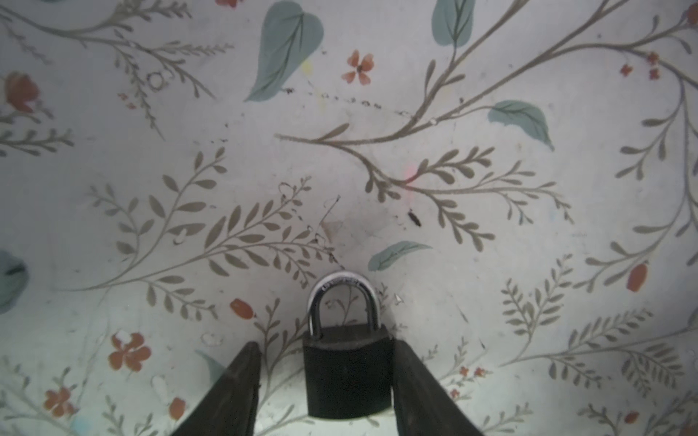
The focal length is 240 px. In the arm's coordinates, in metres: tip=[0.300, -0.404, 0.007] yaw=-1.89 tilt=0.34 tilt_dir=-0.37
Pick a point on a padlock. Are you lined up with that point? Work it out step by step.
Padlock: pixel (345, 374)
Going straight down, the gripper lands at: (326, 356)
Offset right in the image ≈ 0.007 m
Offset up in the image ≈ 0.000 m
Image right, in the arm's axes = (cos(yaw), sin(yaw)) = (cos(-1.89), sin(-1.89)) = (-0.314, -0.949)
Image up, in the arm's axes = (-sin(yaw), cos(yaw)) = (0.949, -0.314)
Move = offset right * image right + offset up * image up = 0.007 * (-0.314, -0.949) + 0.000 * (0.949, -0.314) = (-0.002, -0.007) m
Goal = tip + move = (0.300, -0.404) + (-0.002, -0.007) = (0.298, -0.411) m
Length of the move = sqrt((-0.002)^2 + (-0.007)^2) = 0.007 m
Lined up (within 0.02 m)? 0.007 < 0.02, so yes
